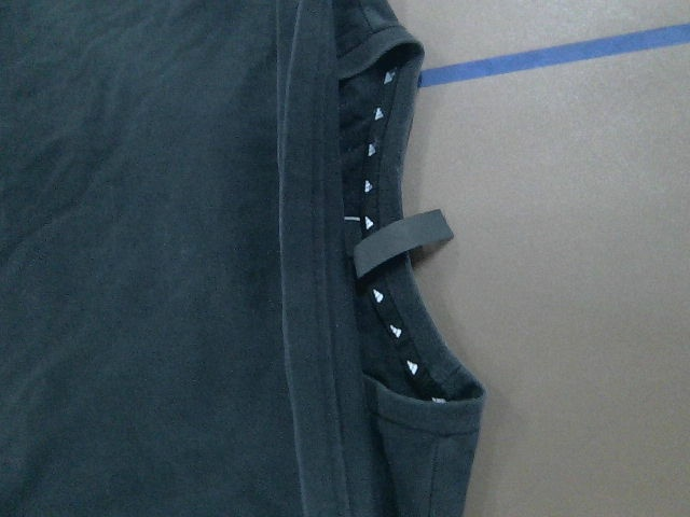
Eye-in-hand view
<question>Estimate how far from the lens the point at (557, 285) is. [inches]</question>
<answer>It's 9.0 inches away.</answer>
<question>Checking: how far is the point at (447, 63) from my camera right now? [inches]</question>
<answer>Around 10.4 inches.</answer>
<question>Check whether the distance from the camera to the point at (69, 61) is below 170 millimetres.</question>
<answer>no</answer>
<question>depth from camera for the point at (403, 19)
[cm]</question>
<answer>The camera is 27.6 centimetres from the point at (403, 19).</answer>
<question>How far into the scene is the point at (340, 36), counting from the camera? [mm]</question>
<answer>It's about 276 millimetres away.</answer>
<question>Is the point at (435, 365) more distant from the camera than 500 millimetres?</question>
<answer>no</answer>
